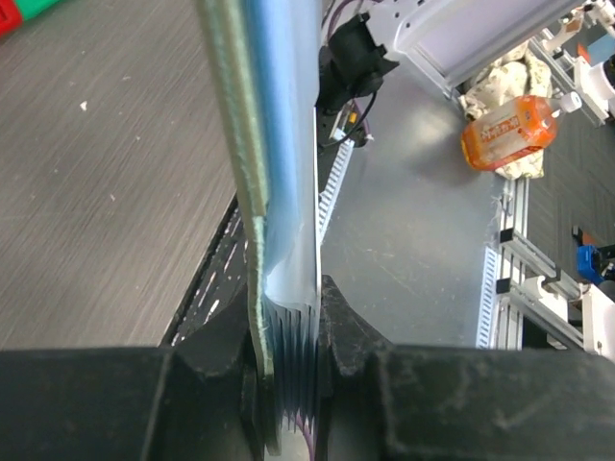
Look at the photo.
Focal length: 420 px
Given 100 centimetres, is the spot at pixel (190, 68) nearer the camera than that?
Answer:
yes
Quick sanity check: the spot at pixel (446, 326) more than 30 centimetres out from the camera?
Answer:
yes
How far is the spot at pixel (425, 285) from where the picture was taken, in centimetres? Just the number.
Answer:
66.2
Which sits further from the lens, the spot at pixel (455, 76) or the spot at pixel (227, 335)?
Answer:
spot at pixel (455, 76)
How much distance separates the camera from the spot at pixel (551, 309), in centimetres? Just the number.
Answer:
84.1
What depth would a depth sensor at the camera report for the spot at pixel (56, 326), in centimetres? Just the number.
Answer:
36.6
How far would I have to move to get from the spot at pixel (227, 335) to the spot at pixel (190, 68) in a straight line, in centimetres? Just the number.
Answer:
51.4
